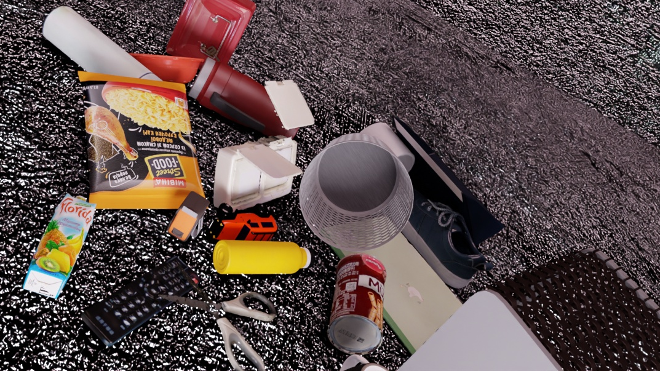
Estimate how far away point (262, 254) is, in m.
0.74
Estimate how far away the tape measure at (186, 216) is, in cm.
73.1
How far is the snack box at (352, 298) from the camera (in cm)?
75.5
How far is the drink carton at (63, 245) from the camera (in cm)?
62.2
